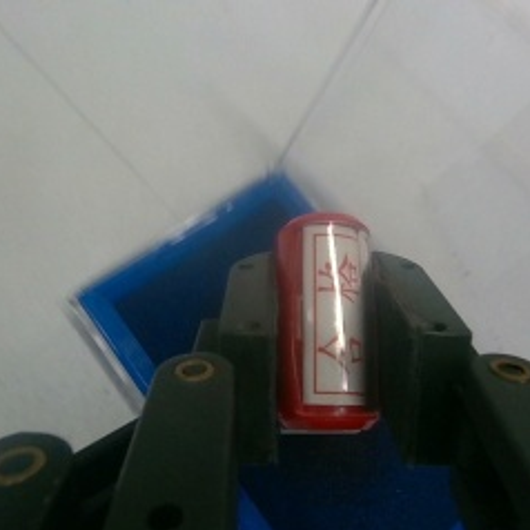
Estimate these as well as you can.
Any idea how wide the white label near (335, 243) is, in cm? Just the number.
1.1
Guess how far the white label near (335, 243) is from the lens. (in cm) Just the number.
9.3
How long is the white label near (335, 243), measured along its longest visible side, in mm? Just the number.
33
